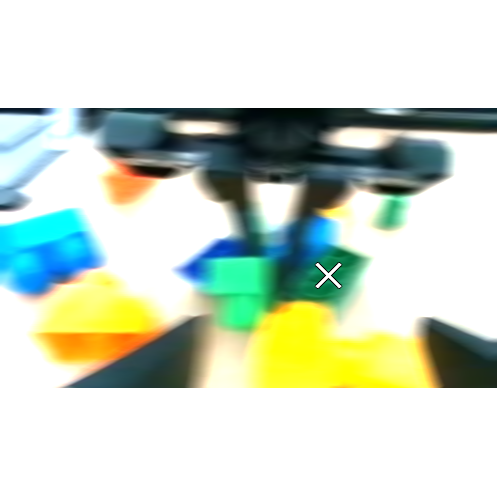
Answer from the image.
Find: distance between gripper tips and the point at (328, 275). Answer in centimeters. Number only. 13.4
